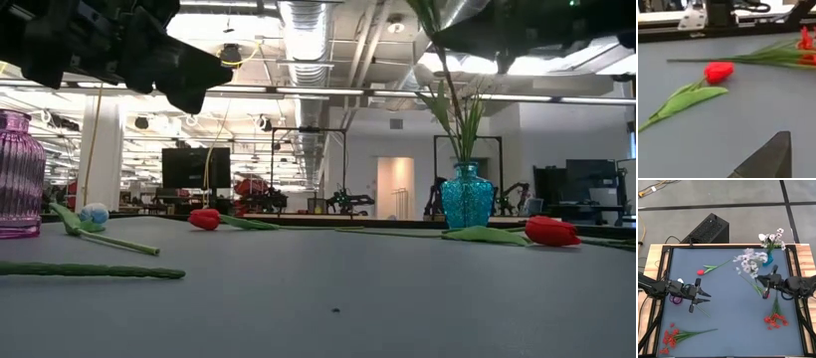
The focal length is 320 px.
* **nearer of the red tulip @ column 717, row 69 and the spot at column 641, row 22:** the red tulip @ column 717, row 69
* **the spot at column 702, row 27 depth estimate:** 25.2 inches
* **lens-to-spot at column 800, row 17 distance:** 24.4 inches
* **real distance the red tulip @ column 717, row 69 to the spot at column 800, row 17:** 9.7 inches
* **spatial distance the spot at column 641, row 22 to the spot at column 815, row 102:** 16.9 inches
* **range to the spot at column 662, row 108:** 16.6 inches
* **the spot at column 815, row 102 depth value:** 16.3 inches
